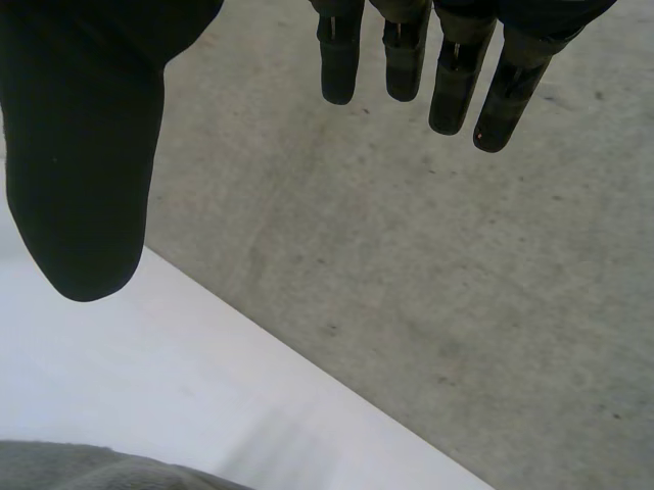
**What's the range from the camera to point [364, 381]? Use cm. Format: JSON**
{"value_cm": 69.6}

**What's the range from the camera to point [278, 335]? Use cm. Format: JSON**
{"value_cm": 73.5}

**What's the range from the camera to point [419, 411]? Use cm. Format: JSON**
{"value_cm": 67.4}

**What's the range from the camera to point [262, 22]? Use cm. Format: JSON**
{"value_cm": 69.8}

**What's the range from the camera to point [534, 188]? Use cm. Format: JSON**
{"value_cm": 60.1}

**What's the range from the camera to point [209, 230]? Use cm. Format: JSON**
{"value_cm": 75.9}

